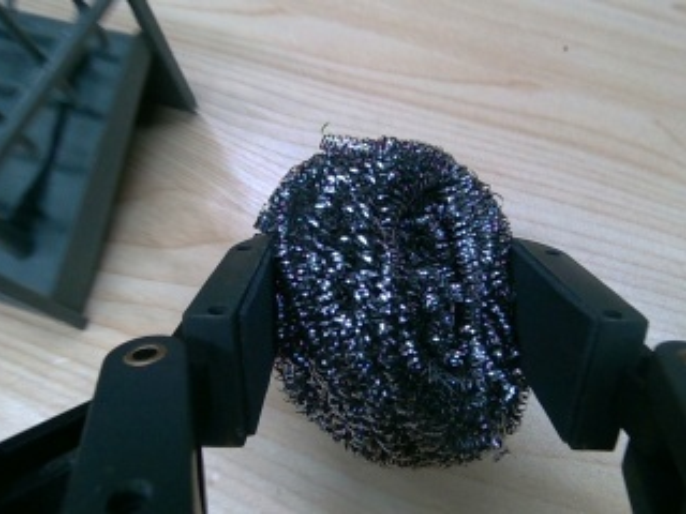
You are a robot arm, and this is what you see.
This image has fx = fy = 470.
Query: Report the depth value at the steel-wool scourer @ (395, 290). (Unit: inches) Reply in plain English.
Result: Relative to the camera, the steel-wool scourer @ (395, 290) sits at a depth of 3.5 in.
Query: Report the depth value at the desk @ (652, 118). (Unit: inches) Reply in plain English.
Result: Relative to the camera, the desk @ (652, 118) sits at a depth of 6.7 in.
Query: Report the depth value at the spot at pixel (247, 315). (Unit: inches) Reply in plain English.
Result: Relative to the camera, the spot at pixel (247, 315) sits at a depth of 3.0 in.
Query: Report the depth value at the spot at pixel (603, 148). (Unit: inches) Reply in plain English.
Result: Relative to the camera, the spot at pixel (603, 148) sits at a depth of 6.6 in.
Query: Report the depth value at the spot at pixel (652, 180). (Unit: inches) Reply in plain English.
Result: Relative to the camera, the spot at pixel (652, 180) sits at a depth of 6.3 in.
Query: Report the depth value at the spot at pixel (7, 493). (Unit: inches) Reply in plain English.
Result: Relative to the camera, the spot at pixel (7, 493) sits at a depth of 2.4 in.
